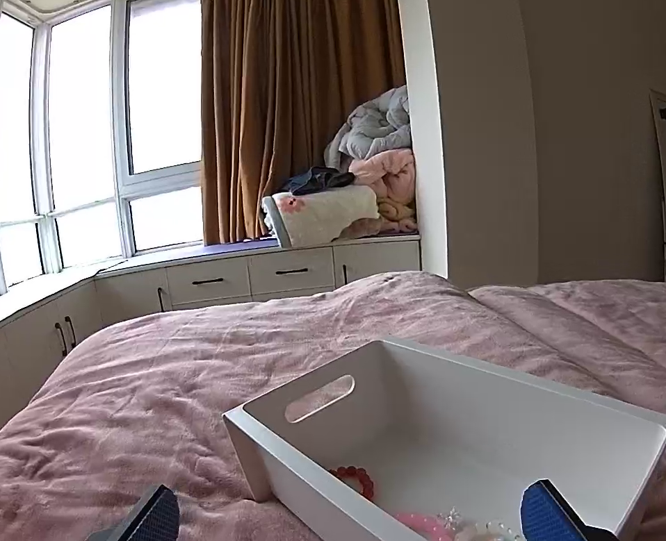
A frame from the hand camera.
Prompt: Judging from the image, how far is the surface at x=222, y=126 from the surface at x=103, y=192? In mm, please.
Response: Around 831 mm.

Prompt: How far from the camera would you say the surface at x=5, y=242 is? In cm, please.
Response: Around 184.0 cm.

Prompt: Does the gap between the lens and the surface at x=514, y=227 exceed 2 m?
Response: No.

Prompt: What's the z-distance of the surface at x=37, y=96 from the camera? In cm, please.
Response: Around 205.6 cm.

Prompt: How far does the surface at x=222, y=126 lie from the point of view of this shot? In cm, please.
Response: Around 211.6 cm.

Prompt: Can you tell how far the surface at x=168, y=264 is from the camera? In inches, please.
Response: Around 68.6 in.

